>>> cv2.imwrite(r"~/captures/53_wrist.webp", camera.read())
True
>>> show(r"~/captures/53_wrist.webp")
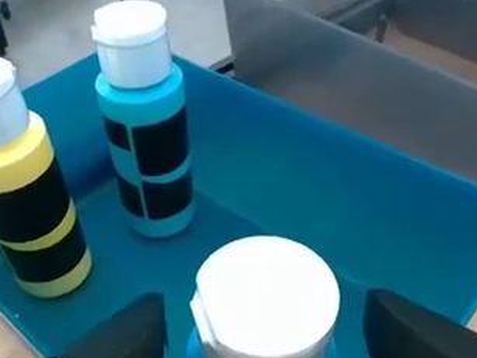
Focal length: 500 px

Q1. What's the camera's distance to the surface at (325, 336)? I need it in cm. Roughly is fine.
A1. Close to 8 cm.

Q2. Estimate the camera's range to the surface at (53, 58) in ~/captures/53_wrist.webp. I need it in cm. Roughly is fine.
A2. 210 cm.

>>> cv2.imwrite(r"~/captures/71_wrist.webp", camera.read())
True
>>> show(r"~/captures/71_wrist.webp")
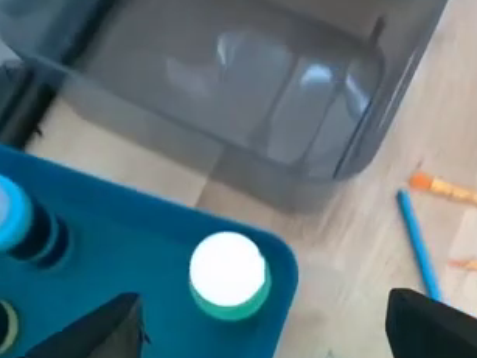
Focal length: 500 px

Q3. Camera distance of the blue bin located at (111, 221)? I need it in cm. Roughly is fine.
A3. Maybe 28 cm.

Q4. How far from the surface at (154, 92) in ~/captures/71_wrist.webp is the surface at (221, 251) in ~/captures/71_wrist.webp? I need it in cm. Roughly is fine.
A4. Roughly 16 cm.

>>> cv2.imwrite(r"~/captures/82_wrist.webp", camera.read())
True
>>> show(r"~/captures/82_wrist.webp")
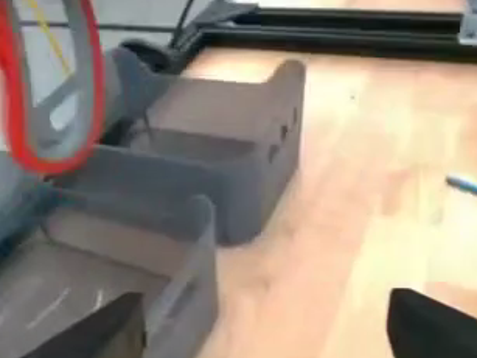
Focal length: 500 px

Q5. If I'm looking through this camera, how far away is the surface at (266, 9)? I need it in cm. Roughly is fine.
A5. I'd say 64 cm.

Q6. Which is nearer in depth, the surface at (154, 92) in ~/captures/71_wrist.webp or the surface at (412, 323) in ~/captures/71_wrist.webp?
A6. The surface at (412, 323) in ~/captures/71_wrist.webp is nearer the lens.

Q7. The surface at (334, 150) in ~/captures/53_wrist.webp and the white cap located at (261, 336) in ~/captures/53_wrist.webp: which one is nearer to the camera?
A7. The white cap located at (261, 336) in ~/captures/53_wrist.webp is closer.

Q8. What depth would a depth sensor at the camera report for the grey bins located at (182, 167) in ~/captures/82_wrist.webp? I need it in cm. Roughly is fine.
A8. It's roughly 31 cm from the lens.

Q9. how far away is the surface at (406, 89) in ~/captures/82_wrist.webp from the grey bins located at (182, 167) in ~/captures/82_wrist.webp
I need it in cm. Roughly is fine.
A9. My estimate is 28 cm.

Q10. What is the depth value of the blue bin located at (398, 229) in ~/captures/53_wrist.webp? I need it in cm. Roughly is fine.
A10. Approximately 19 cm.

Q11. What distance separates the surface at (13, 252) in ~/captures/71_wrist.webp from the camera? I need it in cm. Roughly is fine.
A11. 23 cm, roughly.

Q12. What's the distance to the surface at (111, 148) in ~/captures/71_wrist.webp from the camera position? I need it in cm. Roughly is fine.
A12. That's 31 cm.

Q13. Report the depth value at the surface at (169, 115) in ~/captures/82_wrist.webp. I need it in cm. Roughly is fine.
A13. The depth is 48 cm.

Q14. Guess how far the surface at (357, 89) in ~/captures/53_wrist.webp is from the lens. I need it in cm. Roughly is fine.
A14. The depth is 21 cm.

